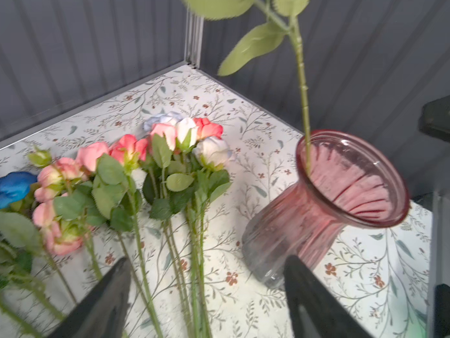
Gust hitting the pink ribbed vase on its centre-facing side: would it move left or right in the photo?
Right

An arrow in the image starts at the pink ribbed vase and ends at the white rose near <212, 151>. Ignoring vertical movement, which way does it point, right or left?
Left

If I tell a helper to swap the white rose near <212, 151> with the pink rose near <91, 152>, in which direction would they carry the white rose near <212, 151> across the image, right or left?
Left

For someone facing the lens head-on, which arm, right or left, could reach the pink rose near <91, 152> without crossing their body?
Right

